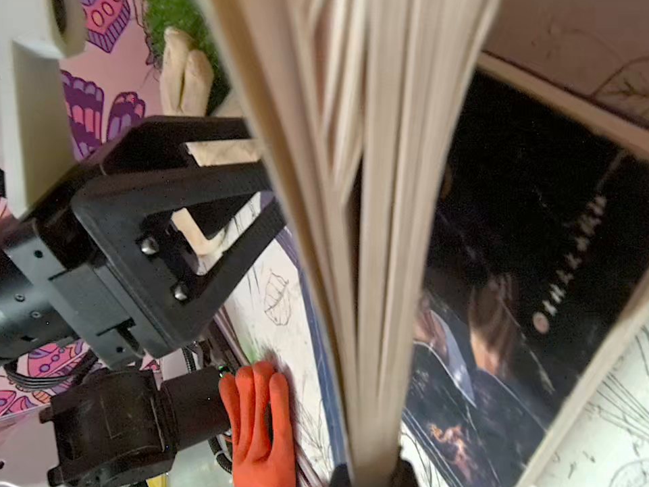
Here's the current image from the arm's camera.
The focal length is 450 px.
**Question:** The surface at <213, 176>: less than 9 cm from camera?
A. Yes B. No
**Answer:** B.

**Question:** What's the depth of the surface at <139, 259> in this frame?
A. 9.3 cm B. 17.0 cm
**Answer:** B.

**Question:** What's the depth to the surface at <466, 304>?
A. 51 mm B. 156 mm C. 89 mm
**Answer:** B.

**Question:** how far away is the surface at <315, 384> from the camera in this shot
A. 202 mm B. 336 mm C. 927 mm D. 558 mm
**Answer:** B.

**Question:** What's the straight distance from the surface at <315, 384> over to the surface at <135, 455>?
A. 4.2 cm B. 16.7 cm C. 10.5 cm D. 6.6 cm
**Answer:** B.

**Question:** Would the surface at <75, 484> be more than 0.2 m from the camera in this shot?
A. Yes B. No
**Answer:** A.

